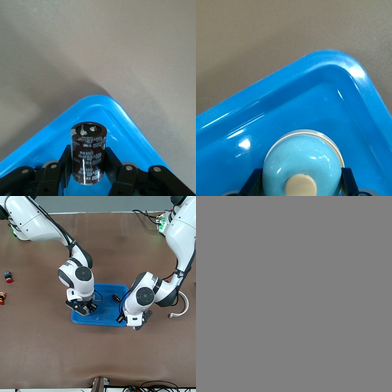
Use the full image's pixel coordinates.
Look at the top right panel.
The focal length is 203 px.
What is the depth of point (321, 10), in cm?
20.6
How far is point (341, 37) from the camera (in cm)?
20.4
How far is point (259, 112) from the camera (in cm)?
19.4
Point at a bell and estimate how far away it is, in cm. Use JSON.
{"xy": [302, 181], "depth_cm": 12.3}
